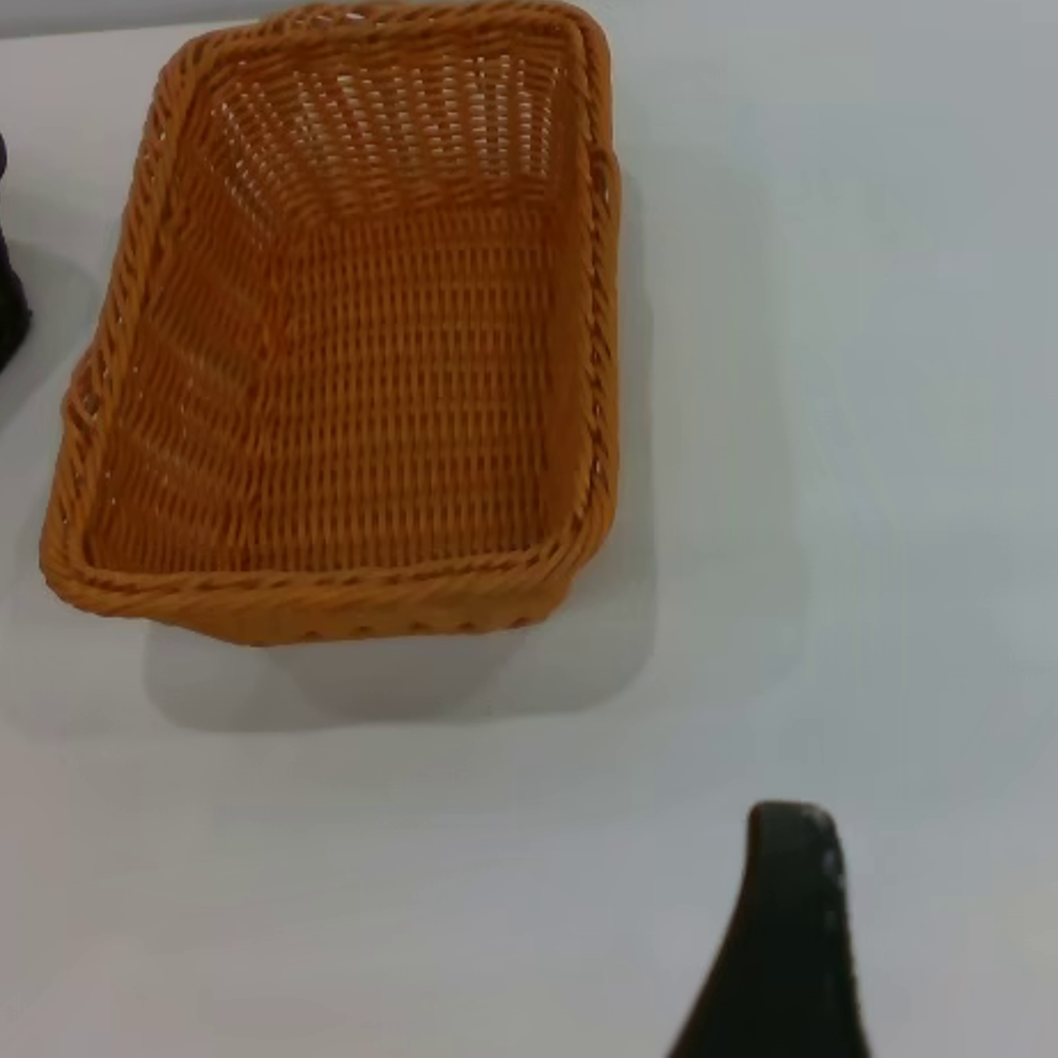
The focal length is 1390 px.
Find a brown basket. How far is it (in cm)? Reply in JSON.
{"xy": [340, 425], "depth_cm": 60.0}
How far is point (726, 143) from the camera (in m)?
0.69
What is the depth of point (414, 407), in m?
0.60
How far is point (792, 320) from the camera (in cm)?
62.1
